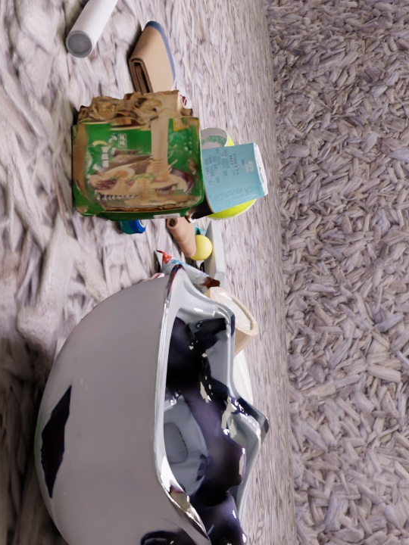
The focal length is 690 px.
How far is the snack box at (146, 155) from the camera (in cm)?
67.9
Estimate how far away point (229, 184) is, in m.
0.963
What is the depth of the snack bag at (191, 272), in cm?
88.2
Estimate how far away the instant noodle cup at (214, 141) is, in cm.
114.4
